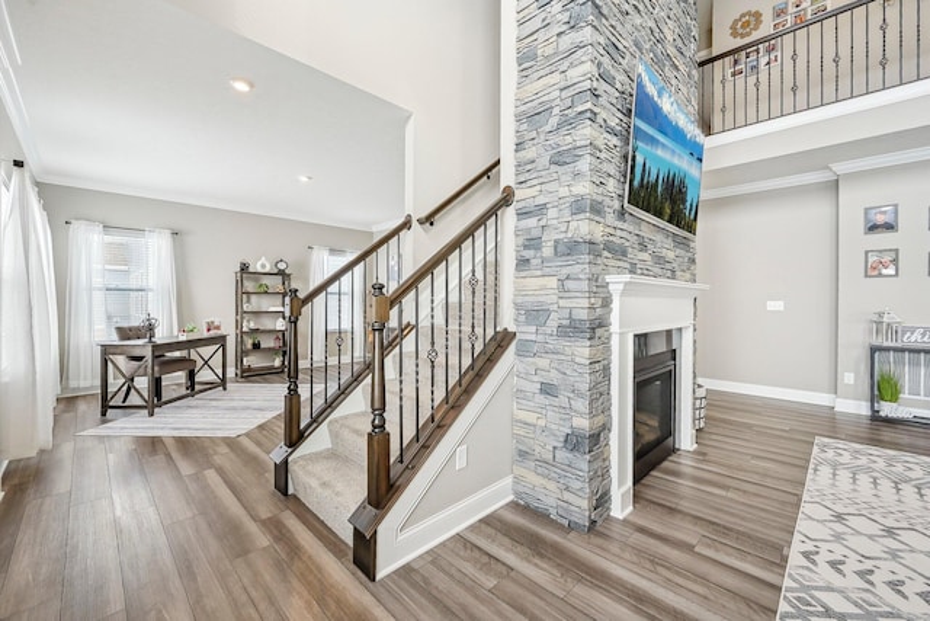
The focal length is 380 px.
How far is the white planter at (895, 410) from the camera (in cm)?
400.0
